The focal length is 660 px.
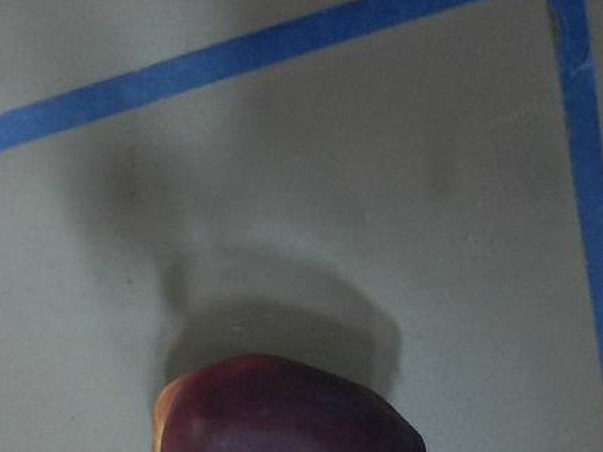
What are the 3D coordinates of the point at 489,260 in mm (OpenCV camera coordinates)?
(54, 10, 193)

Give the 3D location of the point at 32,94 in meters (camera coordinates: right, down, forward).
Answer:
(-0.068, -0.033, 0.167)

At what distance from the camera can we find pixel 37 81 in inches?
6.55

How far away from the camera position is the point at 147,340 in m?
0.19

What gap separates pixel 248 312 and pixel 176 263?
0.085ft

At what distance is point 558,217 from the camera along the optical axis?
0.19 meters

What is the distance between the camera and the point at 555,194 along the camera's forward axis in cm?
18.8

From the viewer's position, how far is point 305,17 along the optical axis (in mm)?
168

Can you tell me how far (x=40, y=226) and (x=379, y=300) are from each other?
0.10 meters

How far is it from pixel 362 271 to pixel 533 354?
0.06 metres

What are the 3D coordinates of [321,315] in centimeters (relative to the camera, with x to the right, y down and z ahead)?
(0.6, 2.7, 19.5)

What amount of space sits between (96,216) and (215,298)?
1.61 inches

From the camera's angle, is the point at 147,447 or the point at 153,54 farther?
the point at 147,447

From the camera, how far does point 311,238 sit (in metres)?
0.19

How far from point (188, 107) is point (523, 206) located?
9.6 centimetres

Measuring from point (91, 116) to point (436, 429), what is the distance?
14.1 centimetres

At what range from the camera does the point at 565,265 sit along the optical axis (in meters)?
0.20

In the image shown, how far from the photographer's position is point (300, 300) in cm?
19.2

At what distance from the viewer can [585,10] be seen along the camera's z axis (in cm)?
17.3

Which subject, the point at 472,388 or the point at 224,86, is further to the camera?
the point at 472,388

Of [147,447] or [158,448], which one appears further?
[147,447]
